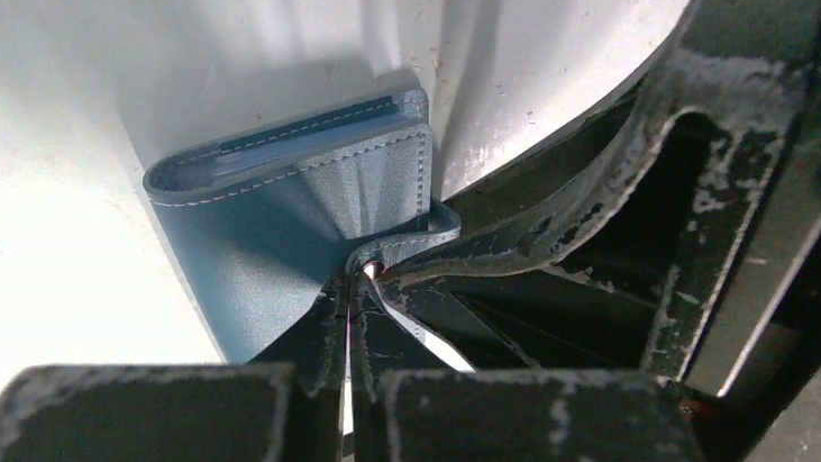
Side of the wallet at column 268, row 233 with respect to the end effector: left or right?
Confirmed: left.

